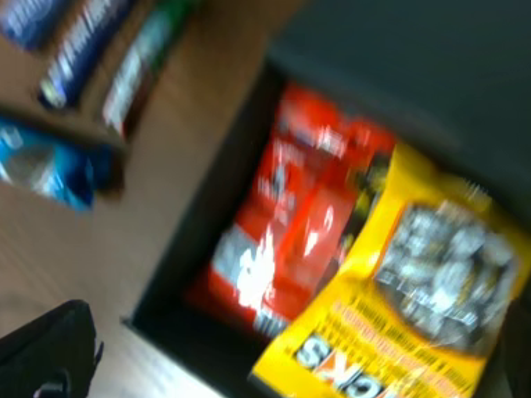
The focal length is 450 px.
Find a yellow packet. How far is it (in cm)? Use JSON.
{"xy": [375, 358], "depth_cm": 24.3}
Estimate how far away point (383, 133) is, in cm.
28.7
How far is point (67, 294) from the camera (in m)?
0.363
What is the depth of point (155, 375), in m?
0.338
